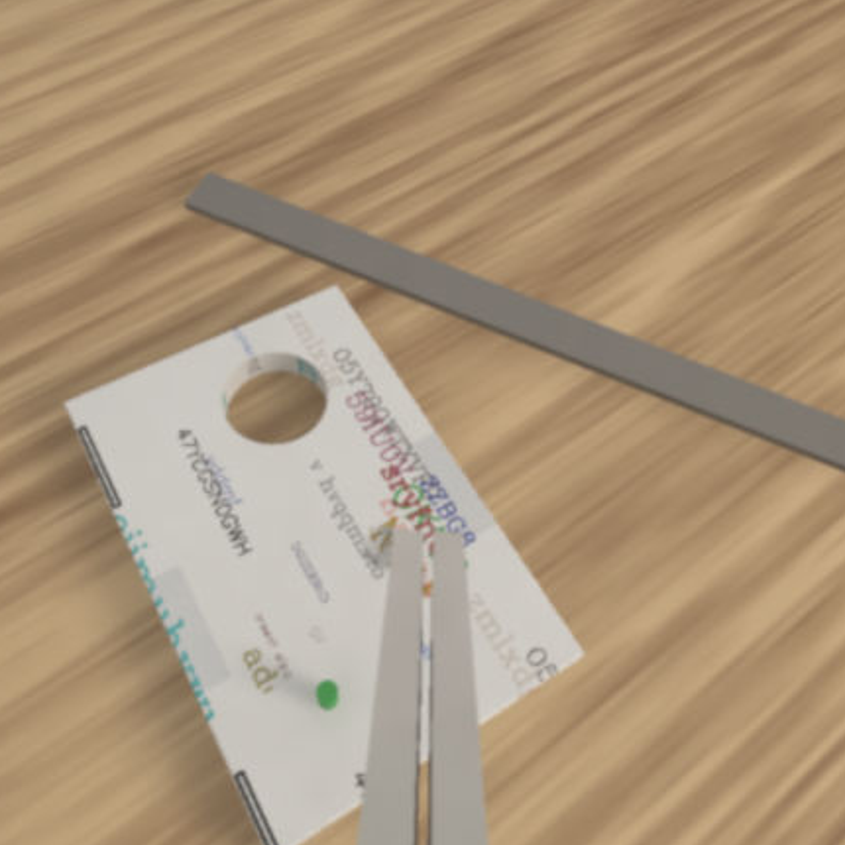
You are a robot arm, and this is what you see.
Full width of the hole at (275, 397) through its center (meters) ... 0.029 m
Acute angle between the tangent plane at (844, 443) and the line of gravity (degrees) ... 90°
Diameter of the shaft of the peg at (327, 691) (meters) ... 0.005 m
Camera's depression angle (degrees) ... 62°
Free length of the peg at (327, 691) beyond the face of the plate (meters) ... 0.010 m
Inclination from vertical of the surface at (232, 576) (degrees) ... 90°
